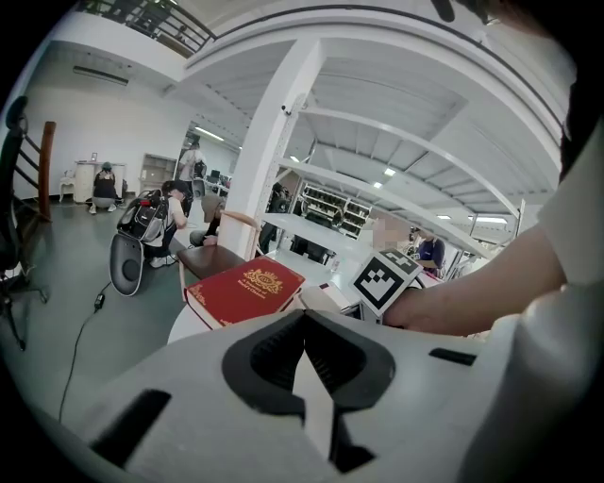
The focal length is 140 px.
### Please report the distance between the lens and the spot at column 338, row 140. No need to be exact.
From where the picture was taken, the spot at column 338, row 140 is about 113 centimetres away.

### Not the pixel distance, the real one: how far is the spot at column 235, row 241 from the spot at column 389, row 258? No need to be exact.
The real-world distance between the spot at column 235, row 241 and the spot at column 389, row 258 is approximately 104 centimetres.

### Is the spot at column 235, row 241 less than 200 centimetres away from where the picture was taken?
yes

